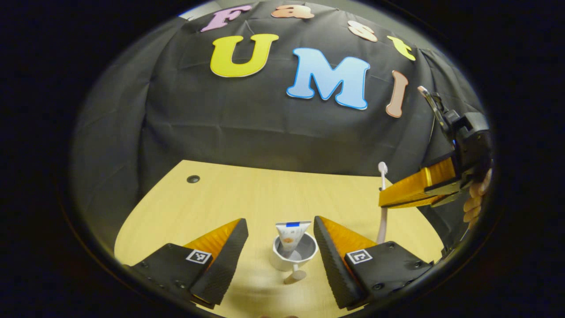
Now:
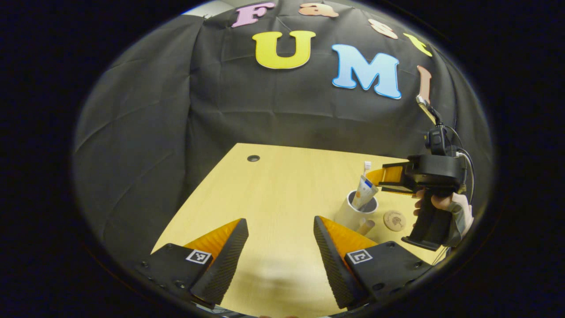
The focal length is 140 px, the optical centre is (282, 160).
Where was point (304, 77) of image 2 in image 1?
[257, 86]
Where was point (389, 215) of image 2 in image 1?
hidden
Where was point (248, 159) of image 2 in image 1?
[188, 179]
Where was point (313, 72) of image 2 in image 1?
[267, 80]
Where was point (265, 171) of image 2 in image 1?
[204, 193]
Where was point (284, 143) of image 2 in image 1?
[231, 161]
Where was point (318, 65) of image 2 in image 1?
[275, 72]
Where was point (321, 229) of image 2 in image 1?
on the gripper
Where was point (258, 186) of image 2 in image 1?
[189, 213]
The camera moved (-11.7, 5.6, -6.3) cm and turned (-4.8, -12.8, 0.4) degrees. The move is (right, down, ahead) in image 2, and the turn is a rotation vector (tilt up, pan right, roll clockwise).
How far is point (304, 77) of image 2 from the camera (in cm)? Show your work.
In image 1: (257, 86)
Lens distortion: too large to triangulate
Estimated depth ≈ 59.5 cm
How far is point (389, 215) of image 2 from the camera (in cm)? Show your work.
In image 1: hidden, so can't triangulate
Estimated depth ≈ 32.1 cm
